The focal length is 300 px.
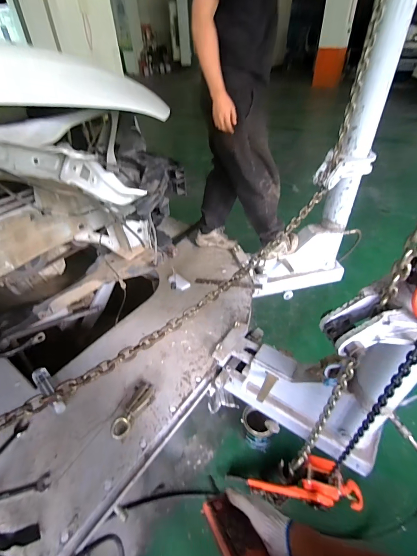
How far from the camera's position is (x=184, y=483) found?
4.537ft

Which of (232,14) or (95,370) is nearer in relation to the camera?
(95,370)

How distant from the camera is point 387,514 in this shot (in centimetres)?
118.0

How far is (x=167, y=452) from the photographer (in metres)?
1.461

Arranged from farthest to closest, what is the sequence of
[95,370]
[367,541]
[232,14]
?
[367,541], [232,14], [95,370]

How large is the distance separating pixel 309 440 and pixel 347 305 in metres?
0.766

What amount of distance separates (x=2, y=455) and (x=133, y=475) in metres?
0.436

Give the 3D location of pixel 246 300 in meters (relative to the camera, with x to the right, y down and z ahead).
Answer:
(0.194, 0.114, 1.499)

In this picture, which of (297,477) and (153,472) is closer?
(297,477)

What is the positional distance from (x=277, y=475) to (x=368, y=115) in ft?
5.401

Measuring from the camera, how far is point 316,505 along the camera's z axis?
1.166 metres

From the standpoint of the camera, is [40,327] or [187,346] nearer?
[187,346]

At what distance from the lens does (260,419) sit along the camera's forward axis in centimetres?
152.4

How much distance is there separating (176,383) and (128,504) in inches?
25.17

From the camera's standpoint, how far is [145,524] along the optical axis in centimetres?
127.6

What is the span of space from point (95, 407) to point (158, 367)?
0.891ft

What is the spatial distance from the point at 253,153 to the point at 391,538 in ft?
5.453

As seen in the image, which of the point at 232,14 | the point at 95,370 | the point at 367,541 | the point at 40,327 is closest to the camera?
the point at 95,370

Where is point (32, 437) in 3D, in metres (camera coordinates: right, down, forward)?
(-0.608, 0.551, 1.022)

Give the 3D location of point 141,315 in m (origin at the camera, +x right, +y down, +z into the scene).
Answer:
(-0.323, 0.184, 1.441)

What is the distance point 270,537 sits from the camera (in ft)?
1.699

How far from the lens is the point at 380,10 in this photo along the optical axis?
3.337 feet

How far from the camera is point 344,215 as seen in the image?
158.5 cm
